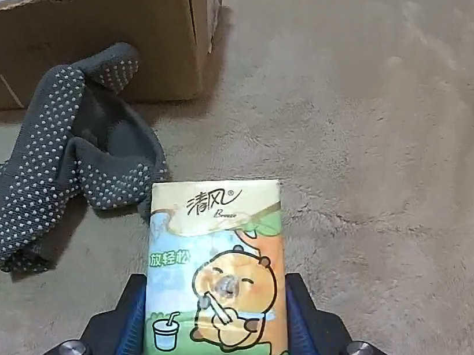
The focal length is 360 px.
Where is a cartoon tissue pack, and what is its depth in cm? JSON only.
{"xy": [215, 278], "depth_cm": 10.7}
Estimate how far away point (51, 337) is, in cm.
12.6
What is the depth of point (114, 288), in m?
0.13
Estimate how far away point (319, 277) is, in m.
0.13
